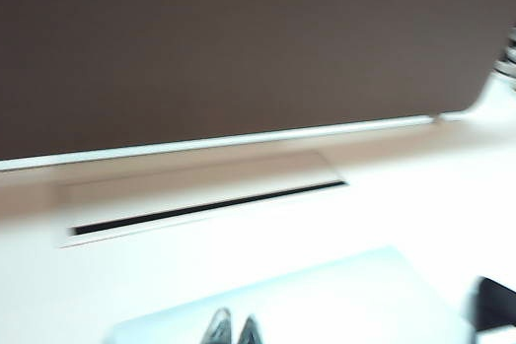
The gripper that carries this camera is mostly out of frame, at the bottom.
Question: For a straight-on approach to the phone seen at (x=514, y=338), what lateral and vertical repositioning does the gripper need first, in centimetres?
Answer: Right 23.5 cm and down 28.8 cm

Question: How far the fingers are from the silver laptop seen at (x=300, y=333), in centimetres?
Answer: Around 33.6 cm

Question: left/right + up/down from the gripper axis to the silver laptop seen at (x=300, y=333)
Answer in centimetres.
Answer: Right 2.6 cm and down 25.8 cm

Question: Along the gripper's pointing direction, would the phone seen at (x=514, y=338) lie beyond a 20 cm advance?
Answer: Yes

